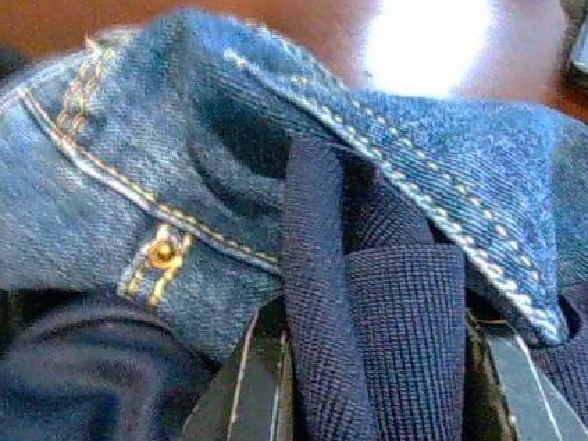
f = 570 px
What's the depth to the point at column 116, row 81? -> 128 mm.
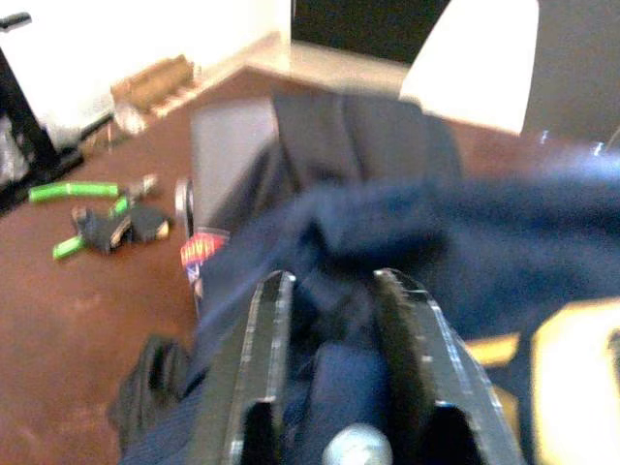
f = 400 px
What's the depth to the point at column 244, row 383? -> 69 mm.
